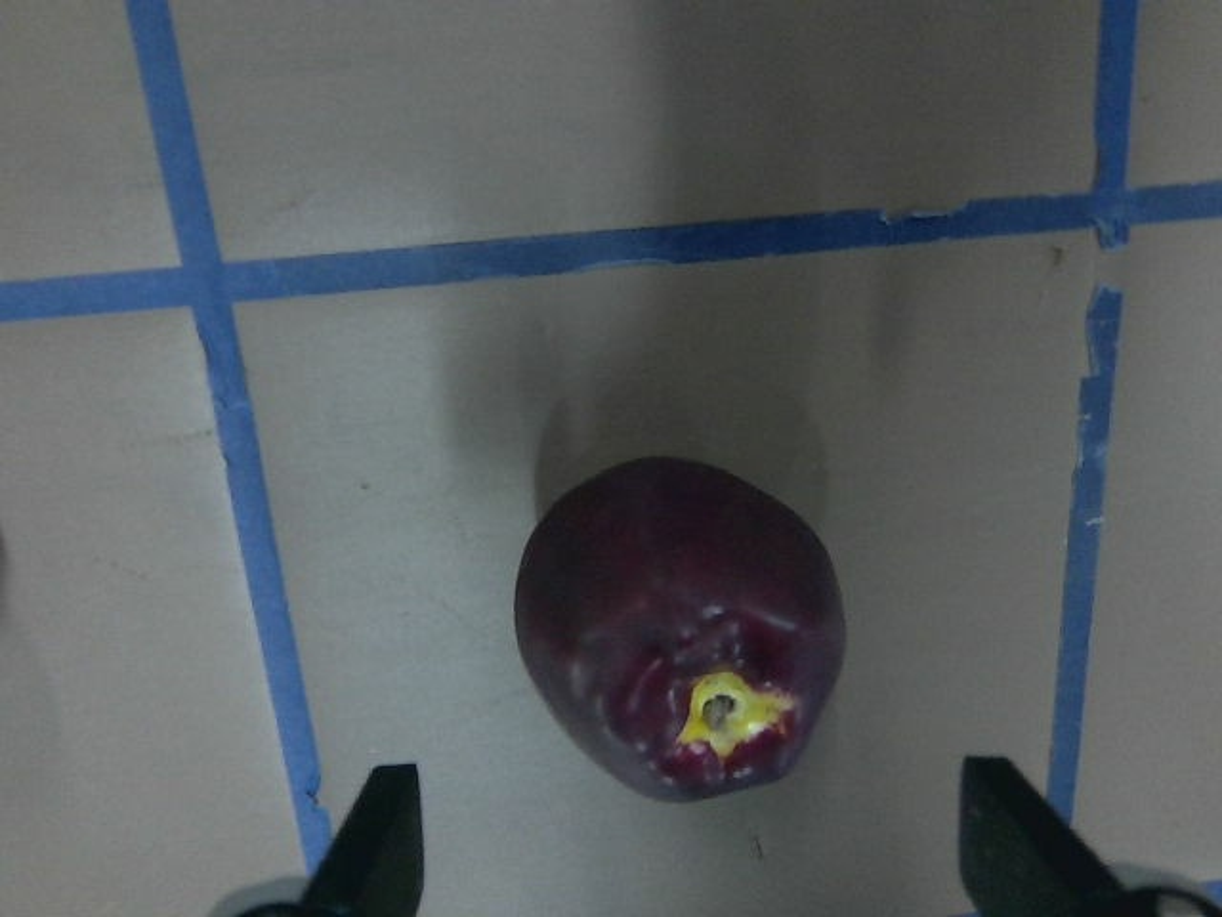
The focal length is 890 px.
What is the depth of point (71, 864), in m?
0.27
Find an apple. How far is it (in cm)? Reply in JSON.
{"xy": [680, 619], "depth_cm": 18.2}
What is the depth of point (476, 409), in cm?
23.9
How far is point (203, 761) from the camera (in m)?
0.26
